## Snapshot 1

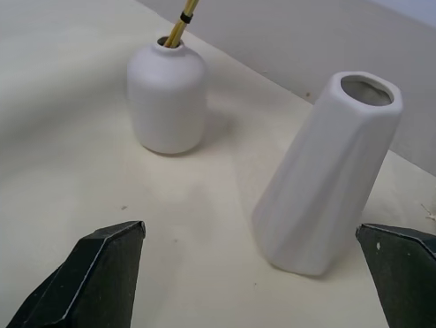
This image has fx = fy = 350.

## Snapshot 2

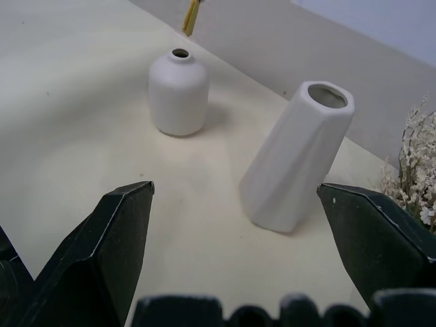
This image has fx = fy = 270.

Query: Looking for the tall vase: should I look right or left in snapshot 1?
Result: right
